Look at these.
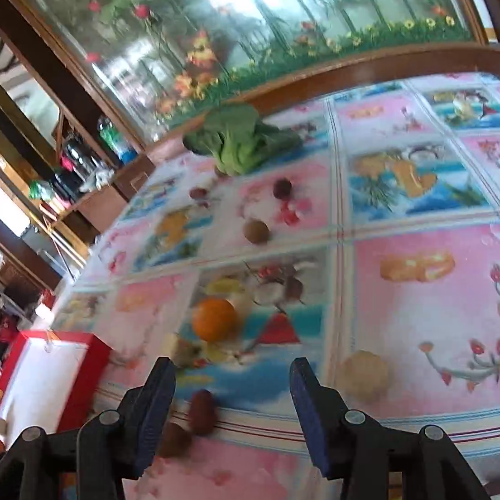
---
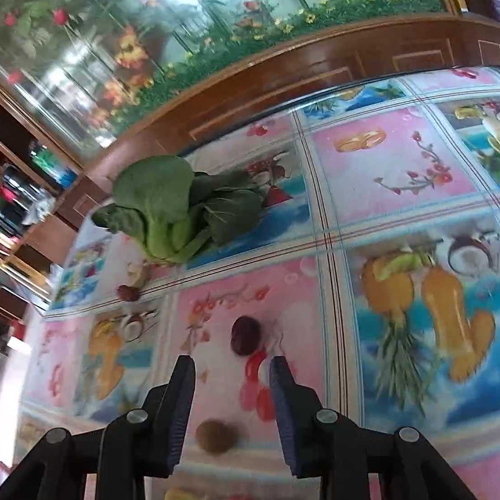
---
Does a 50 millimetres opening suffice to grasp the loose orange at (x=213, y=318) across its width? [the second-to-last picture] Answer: Yes.
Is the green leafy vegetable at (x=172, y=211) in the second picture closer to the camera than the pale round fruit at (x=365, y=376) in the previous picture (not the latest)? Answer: No.
